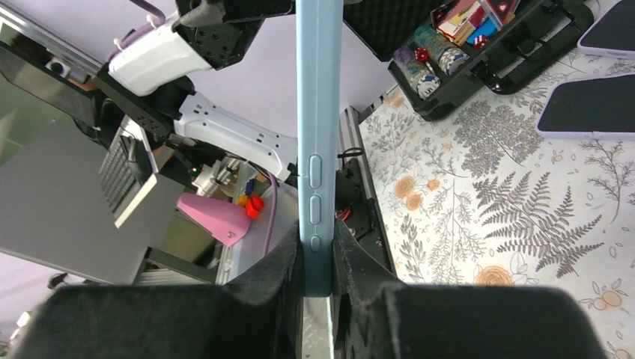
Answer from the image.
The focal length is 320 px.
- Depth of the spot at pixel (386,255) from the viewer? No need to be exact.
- 49cm
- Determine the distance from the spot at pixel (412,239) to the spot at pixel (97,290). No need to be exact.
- 46cm
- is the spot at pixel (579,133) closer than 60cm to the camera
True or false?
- True
